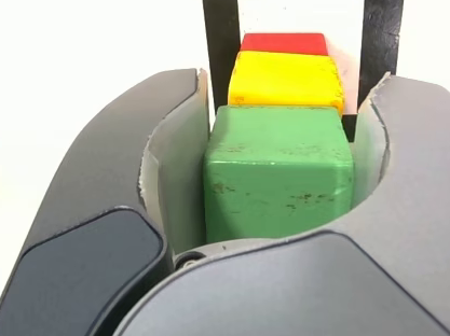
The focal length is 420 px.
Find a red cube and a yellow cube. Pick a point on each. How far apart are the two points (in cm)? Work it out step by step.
Red cube: pixel (311, 43), depth ≈ 19.9 cm
Yellow cube: pixel (266, 78), depth ≈ 15.2 cm
Difference in the image plane ≈ 3.5 cm
Depth difference = 19.9 − 15.2 = 4.7 cm
Total distance = √(difference in the image plane² + depth difference²) = √(3.5² + 4.7²) = 5.9 cm
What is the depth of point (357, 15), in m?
0.206
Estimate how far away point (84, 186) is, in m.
0.081
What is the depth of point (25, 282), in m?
0.065
